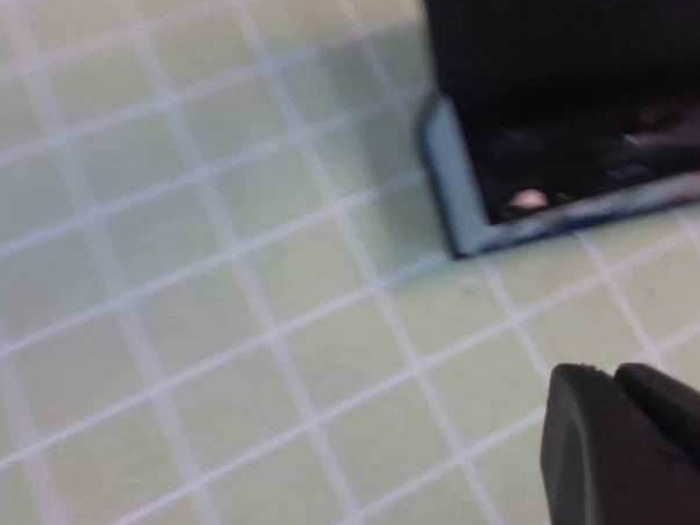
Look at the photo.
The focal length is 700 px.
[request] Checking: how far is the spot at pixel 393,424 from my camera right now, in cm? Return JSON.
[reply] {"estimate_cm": 26.9}
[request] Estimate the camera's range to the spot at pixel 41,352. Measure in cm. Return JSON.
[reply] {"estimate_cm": 26.2}
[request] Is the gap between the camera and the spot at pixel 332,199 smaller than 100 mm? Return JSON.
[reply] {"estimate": false}
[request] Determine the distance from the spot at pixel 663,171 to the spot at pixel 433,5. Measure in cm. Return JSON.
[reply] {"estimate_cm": 11.4}
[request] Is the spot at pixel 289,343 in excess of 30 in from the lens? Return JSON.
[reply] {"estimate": false}
